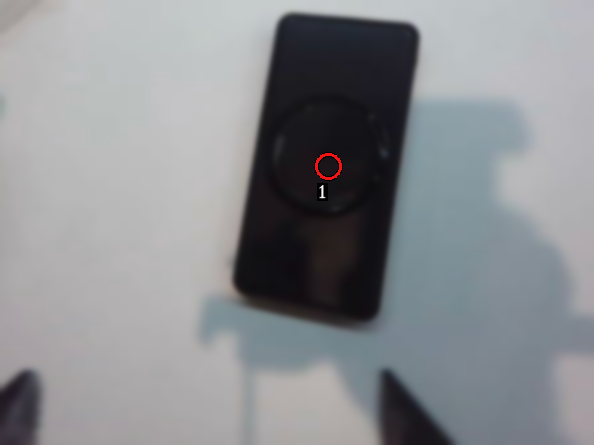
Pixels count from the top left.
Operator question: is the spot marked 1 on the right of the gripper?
yes
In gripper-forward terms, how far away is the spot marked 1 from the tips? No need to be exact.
7 inches
